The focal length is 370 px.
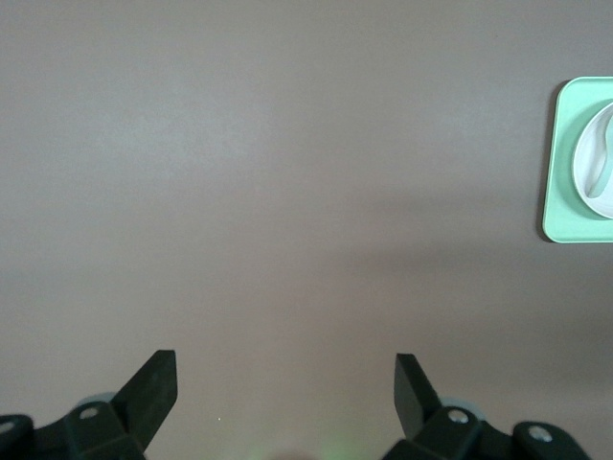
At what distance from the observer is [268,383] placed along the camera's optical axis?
26.35 inches

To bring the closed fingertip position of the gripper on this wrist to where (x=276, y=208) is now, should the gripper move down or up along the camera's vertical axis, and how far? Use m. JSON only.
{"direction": "up", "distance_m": 0.105}

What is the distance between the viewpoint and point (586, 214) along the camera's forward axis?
62.3 centimetres

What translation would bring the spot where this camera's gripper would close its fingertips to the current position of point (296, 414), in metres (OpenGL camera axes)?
(-0.014, -0.270, -0.517)

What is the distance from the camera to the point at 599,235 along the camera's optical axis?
0.631 meters

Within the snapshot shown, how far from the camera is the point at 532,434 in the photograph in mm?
98

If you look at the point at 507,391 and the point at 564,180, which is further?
the point at 507,391

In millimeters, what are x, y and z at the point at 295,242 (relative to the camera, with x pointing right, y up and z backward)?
(-23, -15, -624)

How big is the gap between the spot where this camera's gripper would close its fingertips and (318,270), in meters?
0.470

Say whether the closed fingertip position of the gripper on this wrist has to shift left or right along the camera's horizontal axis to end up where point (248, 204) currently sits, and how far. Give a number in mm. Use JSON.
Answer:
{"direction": "left", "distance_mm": 90}

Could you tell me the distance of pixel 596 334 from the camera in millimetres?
666

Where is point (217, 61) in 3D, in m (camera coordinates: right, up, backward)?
(-0.142, 0.267, -0.572)

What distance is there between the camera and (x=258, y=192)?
60.9 centimetres

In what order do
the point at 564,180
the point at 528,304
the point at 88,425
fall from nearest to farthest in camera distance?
the point at 88,425
the point at 564,180
the point at 528,304

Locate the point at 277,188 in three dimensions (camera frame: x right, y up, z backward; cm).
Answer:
(-5.3, 7.5, -60.8)

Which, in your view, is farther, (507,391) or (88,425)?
(507,391)

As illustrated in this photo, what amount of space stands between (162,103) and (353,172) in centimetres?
32.3

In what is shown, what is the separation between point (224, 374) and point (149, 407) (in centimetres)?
58.0

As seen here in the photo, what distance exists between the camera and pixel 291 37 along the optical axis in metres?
0.568

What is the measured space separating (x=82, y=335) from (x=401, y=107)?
2.189 ft

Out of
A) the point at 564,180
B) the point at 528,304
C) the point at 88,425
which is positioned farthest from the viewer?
the point at 528,304

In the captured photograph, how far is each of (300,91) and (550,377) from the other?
0.676m

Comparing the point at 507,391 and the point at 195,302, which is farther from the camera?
the point at 507,391

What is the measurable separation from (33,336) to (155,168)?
0.374m

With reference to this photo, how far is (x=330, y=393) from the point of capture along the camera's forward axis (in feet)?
2.215

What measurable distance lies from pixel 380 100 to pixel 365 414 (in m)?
0.555

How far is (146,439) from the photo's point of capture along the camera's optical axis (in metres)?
0.122
